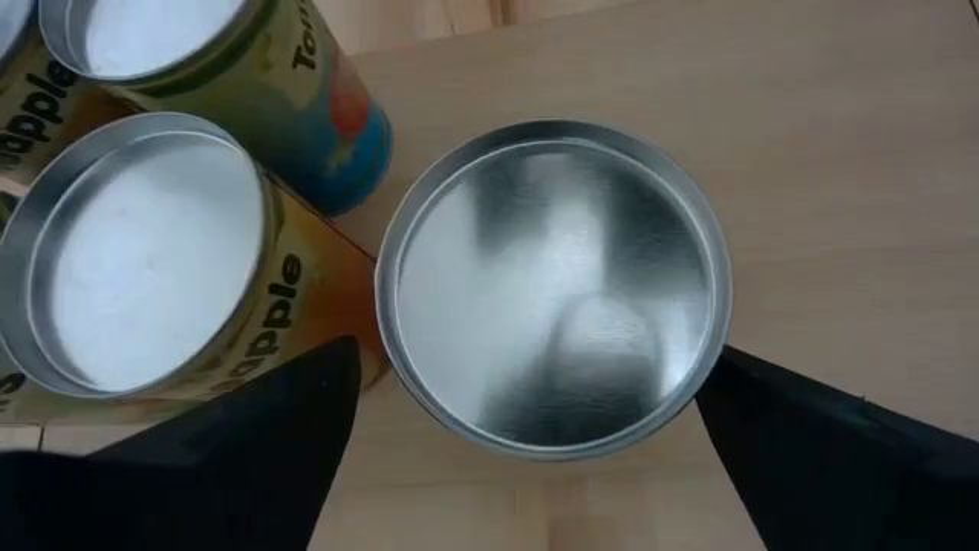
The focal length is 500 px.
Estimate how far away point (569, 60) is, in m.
0.22
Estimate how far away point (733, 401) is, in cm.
9.3
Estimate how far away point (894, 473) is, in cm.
6.1
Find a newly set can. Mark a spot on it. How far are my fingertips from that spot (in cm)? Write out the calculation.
Where the fingertips would meet: at (539, 367), depth ≈ 11.0 cm
Newly set can: at (554, 288), depth ≈ 9.8 cm
Ahead = object depth - fingertip depth = 9.8 - 11.0 = -1.2 cm
Right of the fingertips ≈ 0.2 cm
Down from the fingertips ≈ -1.8 cm
Total distance = √(ahead² + right² + down²) = √((-1.2)² + 0.2² + (-1.8)²) = 2.2 cm
